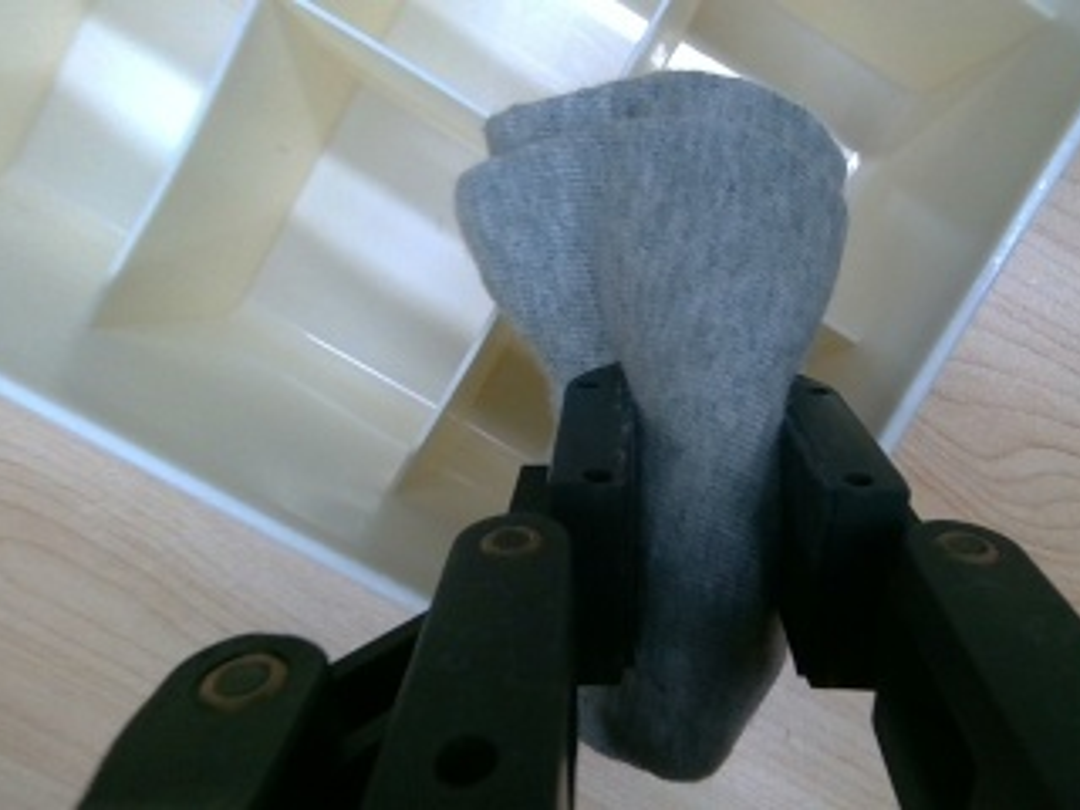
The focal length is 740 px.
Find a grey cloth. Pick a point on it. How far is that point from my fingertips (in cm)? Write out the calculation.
Where the fingertips would meet: at (690, 461), depth ≈ 11.2 cm
Grey cloth: at (653, 210), depth ≈ 9.0 cm
Forward = object depth − fingertip depth = 9.0 − 11.2 = -2.2 cm
Right of the fingertips ≈ -0.6 cm
Down from the fingertips ≈ -3.2 cm
Total distance = √(forward² + right² + down²) = √((-2.2)² + (-0.6)² + (-3.2)²) = 3.9 cm
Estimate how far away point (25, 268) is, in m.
0.130
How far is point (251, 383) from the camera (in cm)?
13.9
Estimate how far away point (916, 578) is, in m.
0.067
